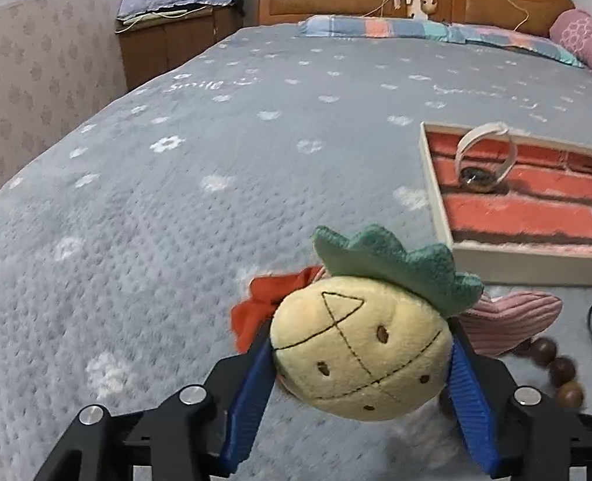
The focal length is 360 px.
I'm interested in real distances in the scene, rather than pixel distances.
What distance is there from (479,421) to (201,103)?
0.667 m

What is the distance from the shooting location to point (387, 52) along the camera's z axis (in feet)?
3.290

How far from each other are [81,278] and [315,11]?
5.852 ft

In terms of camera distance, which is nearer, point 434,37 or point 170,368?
point 170,368

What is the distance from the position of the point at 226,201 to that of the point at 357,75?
0.561 metres

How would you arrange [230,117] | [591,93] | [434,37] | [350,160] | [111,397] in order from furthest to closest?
[434,37] → [591,93] → [230,117] → [350,160] → [111,397]

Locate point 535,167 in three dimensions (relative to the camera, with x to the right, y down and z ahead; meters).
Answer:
(0.298, -0.093, 0.376)

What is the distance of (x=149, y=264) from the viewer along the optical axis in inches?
11.00

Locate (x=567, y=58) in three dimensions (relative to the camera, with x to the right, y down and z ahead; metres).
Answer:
(1.168, -0.830, 1.113)

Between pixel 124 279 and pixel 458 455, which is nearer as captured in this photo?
pixel 458 455

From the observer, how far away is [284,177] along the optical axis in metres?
0.377

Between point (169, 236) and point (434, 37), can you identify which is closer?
point (169, 236)

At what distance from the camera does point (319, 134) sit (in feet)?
1.543

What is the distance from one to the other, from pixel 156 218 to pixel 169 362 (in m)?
0.163

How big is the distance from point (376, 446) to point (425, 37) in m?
1.517

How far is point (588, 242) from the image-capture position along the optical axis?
261 millimetres

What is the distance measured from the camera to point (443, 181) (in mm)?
355

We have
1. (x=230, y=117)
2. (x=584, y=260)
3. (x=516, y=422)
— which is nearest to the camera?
(x=516, y=422)

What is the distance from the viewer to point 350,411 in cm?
10.4

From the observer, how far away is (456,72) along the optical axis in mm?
799

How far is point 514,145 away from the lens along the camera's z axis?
307 millimetres

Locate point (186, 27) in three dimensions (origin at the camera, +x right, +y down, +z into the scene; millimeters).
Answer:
(-591, -1044, 1520)

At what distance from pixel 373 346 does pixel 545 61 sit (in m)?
1.572
